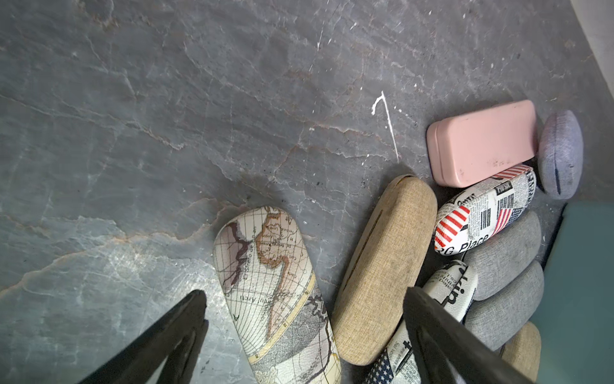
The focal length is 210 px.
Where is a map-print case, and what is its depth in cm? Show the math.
Location: (276, 282)
Endpoints: (231, 318), (319, 288)
Span in pixels = √((319 - 231)² + (318 - 288)²) = 93 px
True span ≈ 6.2 cm
Depth = focal length · true span / span in pixels = 210 · 6.2 / 93 = 14.0 cm
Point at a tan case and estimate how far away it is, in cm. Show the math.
Location: (382, 266)
Endpoints: (351, 257), (414, 282)
Span in pixels = √((414 - 351)² + (282 - 257)²) = 68 px
True span ≈ 5.7 cm
Depth = focal length · true span / span in pixels = 210 · 5.7 / 68 = 17.6 cm
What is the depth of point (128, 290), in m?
0.144
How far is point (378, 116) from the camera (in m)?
0.216
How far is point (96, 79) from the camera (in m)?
0.135
